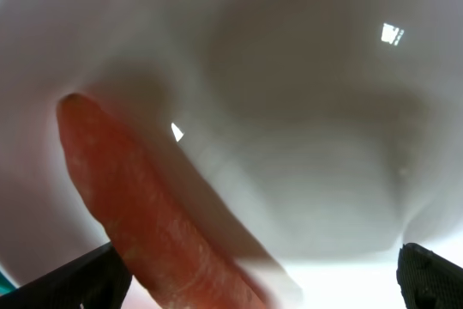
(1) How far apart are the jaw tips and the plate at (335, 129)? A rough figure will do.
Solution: 5 cm
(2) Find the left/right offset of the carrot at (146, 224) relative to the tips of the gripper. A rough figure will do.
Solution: 3 cm left
